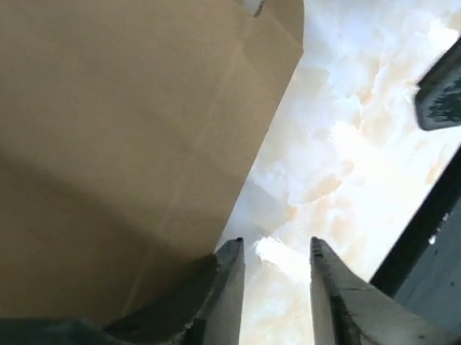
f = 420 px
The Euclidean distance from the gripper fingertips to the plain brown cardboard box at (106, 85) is 0.076 m.
